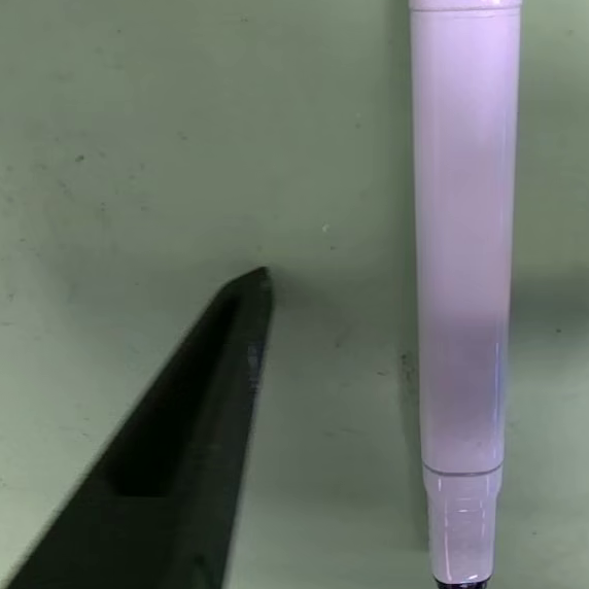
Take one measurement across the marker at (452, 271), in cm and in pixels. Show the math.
Physical size ~ 1.5 cm
Opposite edges: (417, 271), (511, 271)
Size in the image = 511 - 417 = 94 px
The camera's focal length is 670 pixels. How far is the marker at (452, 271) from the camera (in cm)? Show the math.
Depth = focal length * physical size / size in the image = 670 * 1.5 / 94 = 10.7 cm
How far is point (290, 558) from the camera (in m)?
0.159
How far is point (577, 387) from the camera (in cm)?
13.4
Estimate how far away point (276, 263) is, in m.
0.123
